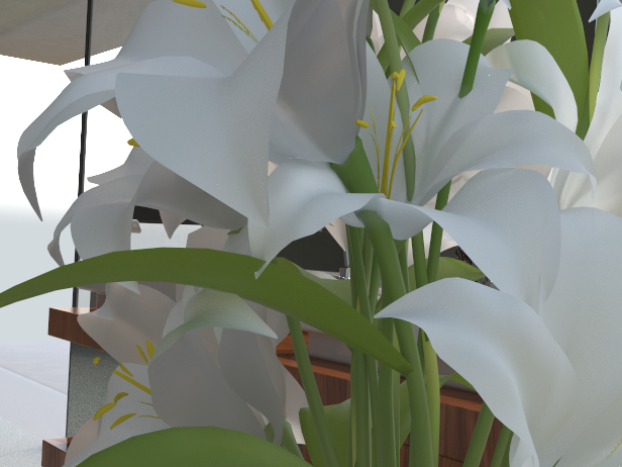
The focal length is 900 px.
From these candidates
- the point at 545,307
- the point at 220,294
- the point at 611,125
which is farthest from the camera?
the point at 611,125

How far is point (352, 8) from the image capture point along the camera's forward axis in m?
0.31

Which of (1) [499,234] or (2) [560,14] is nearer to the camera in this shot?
(1) [499,234]

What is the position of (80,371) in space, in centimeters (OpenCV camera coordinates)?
(-67, 41, 269)

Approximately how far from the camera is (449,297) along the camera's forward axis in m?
0.30

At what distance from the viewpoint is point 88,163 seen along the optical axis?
21.0 feet

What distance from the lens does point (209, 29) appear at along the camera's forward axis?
15.7 inches

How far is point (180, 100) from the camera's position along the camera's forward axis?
0.26 metres

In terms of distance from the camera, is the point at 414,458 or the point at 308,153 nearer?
the point at 308,153

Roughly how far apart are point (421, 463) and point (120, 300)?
0.68 ft

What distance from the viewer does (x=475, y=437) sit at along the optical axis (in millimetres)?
414

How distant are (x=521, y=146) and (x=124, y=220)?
168 mm

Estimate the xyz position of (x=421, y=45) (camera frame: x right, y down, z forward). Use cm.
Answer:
(5, -9, 42)

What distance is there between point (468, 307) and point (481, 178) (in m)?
0.09

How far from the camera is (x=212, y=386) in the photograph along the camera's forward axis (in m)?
0.41

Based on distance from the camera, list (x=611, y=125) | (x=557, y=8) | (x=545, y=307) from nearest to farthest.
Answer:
(x=545, y=307), (x=611, y=125), (x=557, y=8)

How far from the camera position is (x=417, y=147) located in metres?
0.41

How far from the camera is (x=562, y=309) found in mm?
338

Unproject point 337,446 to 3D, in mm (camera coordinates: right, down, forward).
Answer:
(16, 131, 547)

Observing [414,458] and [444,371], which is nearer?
[414,458]

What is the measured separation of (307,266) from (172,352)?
6.95 ft

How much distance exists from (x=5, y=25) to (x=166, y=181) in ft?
21.2

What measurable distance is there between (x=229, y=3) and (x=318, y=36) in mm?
93
